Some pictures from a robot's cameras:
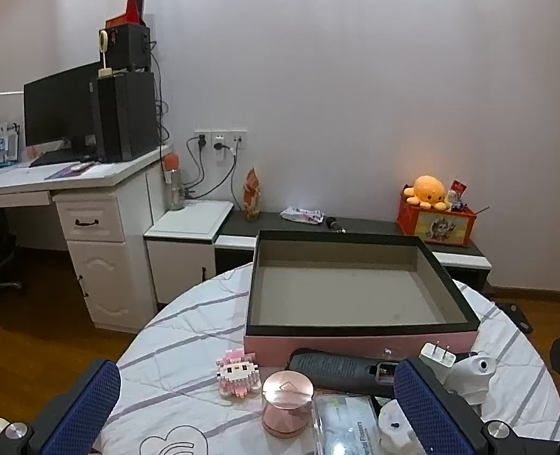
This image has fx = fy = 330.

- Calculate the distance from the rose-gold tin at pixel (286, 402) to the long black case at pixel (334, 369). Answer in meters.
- 0.07 m.
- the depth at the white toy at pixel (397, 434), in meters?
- 0.21 m.
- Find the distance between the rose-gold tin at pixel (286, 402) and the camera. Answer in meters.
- 0.25 m.
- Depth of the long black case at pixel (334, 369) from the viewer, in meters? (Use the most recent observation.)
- 0.30 m.
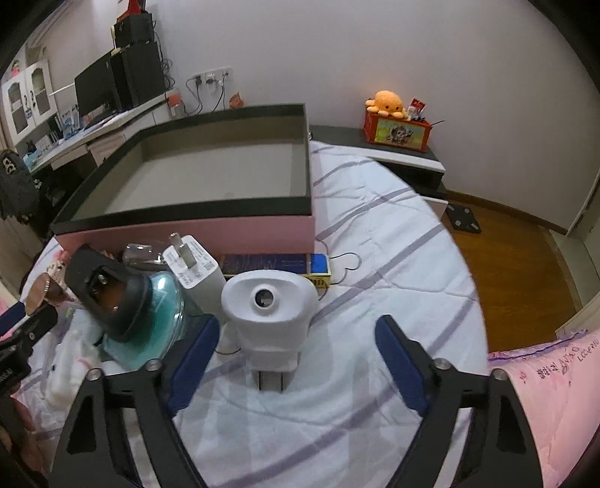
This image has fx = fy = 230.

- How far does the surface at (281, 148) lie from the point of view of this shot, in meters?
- 0.29 m.
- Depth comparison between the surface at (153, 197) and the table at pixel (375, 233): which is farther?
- The surface at (153, 197).
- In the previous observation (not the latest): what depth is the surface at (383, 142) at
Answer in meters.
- 1.42 m.
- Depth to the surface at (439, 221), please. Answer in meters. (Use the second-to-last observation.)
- 1.31 m.
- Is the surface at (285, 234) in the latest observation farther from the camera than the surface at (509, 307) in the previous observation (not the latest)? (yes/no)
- No.
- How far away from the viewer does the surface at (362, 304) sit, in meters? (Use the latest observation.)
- 0.15 m.
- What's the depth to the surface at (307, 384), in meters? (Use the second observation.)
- 0.12 m.
